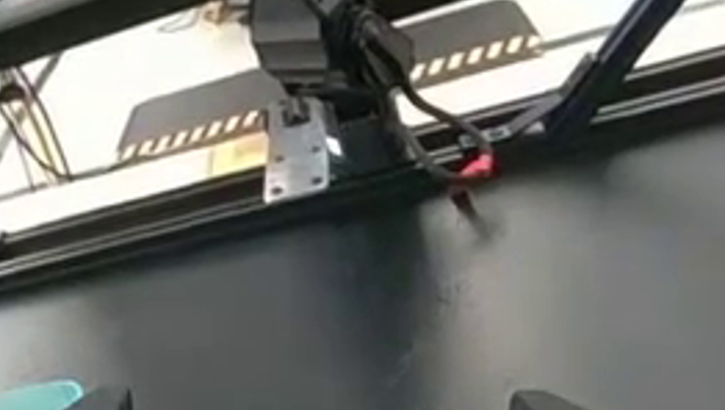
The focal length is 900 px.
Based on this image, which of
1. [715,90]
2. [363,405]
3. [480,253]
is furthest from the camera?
[715,90]

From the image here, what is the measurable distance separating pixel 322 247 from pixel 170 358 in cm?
13.4

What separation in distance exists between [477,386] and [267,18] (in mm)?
274

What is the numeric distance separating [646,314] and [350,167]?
254 mm

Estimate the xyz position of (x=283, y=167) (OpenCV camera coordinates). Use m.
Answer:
(-0.063, -0.028, 0.701)

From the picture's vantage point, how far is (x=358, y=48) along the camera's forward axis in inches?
24.41

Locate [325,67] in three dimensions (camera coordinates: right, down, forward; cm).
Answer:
(-2.7, -9.0, 60.4)

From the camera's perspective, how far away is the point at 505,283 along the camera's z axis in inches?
21.44

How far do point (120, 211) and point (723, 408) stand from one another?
0.468 meters

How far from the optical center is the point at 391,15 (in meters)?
0.917

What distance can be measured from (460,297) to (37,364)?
0.286 m

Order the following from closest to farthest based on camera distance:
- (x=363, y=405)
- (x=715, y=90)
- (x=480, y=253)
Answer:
(x=363, y=405), (x=480, y=253), (x=715, y=90)

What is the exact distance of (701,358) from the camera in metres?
0.458

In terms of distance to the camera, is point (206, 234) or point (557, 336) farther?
point (206, 234)

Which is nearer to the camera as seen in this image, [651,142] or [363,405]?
[363,405]

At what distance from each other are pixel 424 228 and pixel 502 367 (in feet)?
0.499

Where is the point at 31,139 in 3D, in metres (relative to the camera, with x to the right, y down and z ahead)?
(-0.451, -0.089, 1.182)

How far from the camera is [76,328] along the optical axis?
2.000 ft

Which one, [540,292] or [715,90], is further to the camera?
[715,90]

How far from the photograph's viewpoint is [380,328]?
534 mm

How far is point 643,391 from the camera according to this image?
44.8cm

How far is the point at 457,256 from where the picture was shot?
22.76 inches

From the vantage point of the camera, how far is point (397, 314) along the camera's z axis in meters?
0.542
